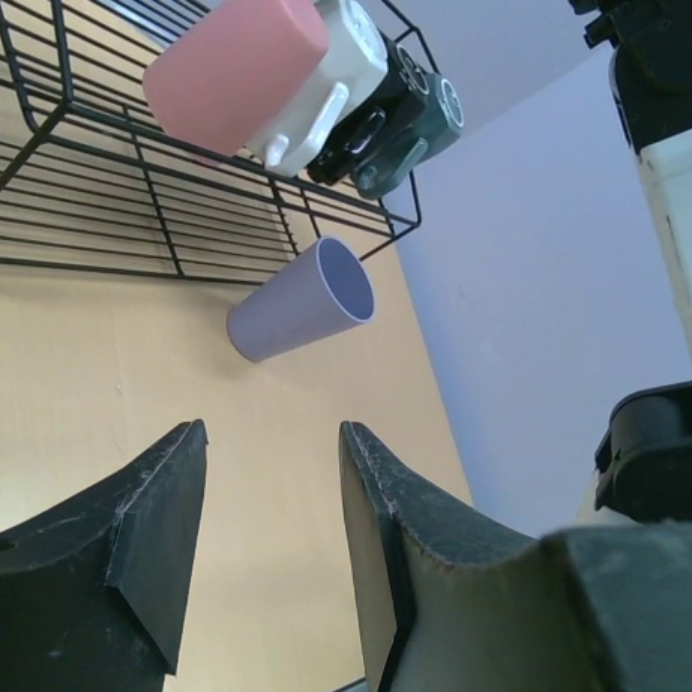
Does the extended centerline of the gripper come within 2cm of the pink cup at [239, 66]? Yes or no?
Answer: No
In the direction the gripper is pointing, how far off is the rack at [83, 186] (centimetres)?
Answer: 34.7cm
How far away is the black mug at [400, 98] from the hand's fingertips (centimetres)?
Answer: 41.0cm
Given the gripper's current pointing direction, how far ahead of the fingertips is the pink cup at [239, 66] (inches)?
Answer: 10.8in
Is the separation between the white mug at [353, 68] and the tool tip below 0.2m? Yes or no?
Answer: No
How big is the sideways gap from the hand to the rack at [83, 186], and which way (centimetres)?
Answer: Left by 17.1cm
